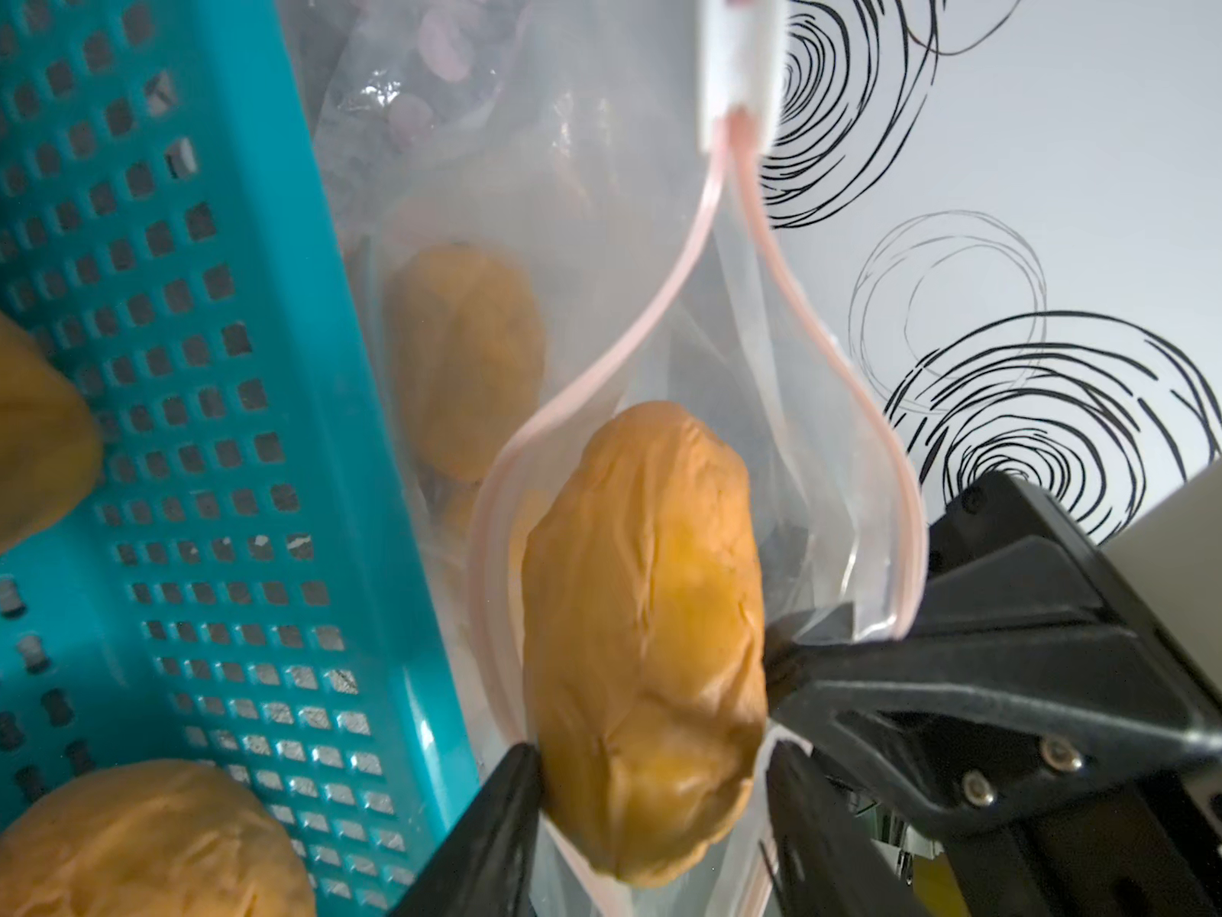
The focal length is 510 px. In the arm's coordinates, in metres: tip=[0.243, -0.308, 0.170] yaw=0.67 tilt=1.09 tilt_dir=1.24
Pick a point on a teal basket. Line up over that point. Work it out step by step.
Teal basket: pixel (210, 622)
Spot straight below the gripper: (651, 753)
Error right in the picture ≈ -0.029 m
Error up in the picture ≈ 0.014 m
Picture right, in the arm's axes = (cos(yaw), sin(yaw)) = (cos(0.67), sin(0.67)) = (0.784, 0.621)
Picture up, in the arm's axes = (-sin(yaw), cos(yaw)) = (-0.621, 0.784)
Move = error right × picture right + error up × picture up = -0.029 × (0.784, 0.621) + 0.014 × (-0.621, 0.784) = (-0.031, -0.007) m
Goal = tip + move = (0.243, -0.308) + (-0.031, -0.007) = (0.212, -0.315) m
Distance to move = √((-0.031)² + (-0.007)²) = 0.032 m
Lined up before moving (within 0.02 m)? 0.032 ≥ 0.02, so no
